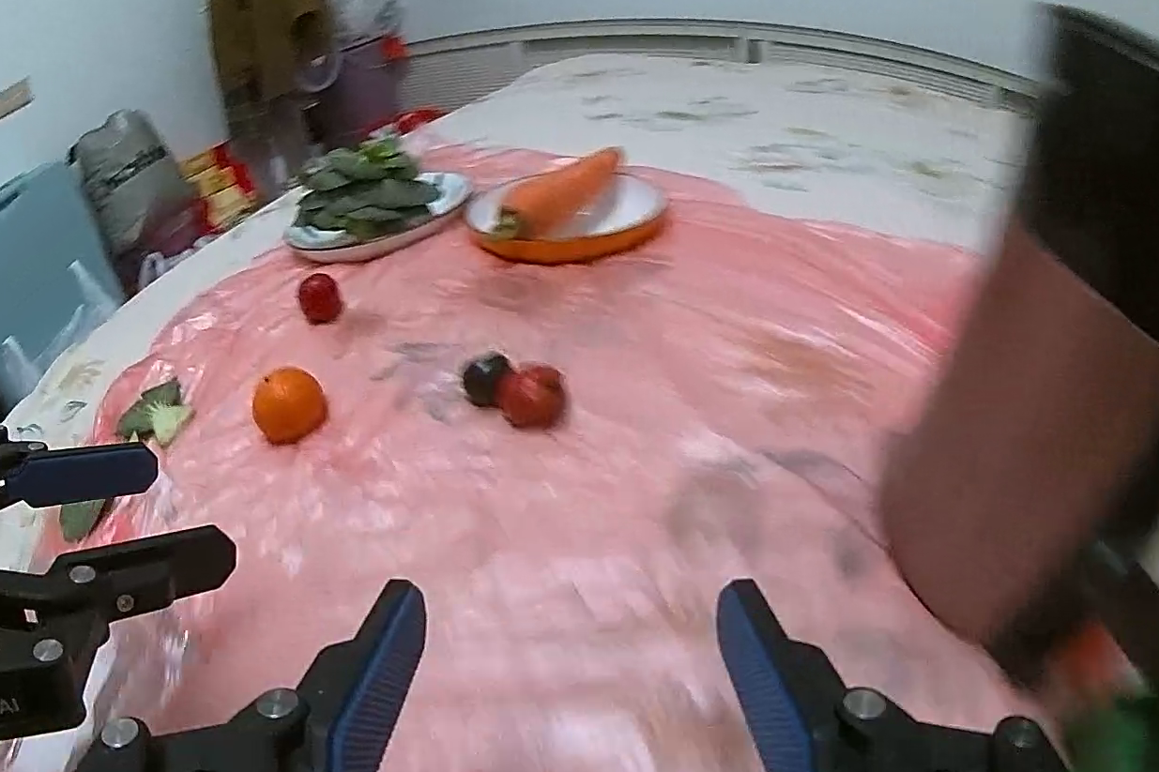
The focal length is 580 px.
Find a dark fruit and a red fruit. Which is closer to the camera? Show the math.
Dark fruit: pixel (485, 376), depth ≈ 30.4 cm
Red fruit: pixel (318, 296), depth ≈ 37.6 cm
Compare the depths: 30.4 < 37.6
Closer: dark fruit
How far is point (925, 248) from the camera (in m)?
0.390
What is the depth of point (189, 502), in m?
0.274
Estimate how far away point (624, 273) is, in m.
0.398
